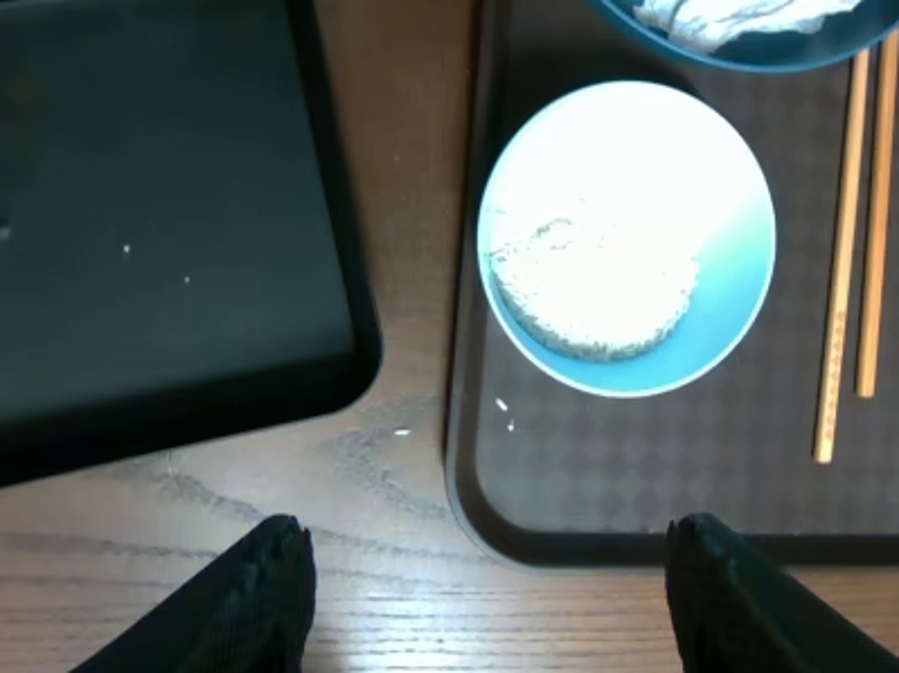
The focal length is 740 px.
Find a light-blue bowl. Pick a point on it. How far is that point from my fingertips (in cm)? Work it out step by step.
Where the fingertips would meet: at (476, 554), depth ≈ 9.5 cm
Light-blue bowl: at (604, 115), depth ≈ 28.4 cm
Ahead = object depth - fingertip depth = 28.4 - 9.5 = 18.9 cm
Right of the fingertips ≈ 4.8 cm
Down from the fingertips ≈ -10.4 cm
Distance = √(ahead² + right² + down²) = √(18.9² + 4.8² + (-10.4)²) = 22.1 cm
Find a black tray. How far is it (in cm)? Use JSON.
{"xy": [64, 295], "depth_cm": 28.3}
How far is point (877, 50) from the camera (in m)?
0.342
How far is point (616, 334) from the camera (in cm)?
30.8
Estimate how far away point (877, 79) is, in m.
0.342
